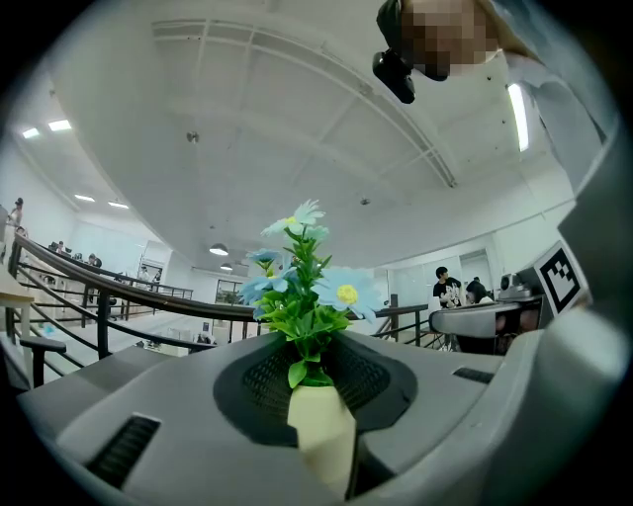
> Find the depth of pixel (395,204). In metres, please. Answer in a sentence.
The depth is 3.69 metres.
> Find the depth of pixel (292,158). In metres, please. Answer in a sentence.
The depth is 2.60 metres.
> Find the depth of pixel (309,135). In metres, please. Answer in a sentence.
The depth is 2.14 metres.
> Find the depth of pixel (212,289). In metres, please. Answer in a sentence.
The depth is 5.94 metres.
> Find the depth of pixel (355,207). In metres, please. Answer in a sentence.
The depth is 3.93 metres.
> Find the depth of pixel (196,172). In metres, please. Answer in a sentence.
The depth is 2.61 metres.
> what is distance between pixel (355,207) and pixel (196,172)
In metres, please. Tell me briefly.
About 4.05 metres apart.
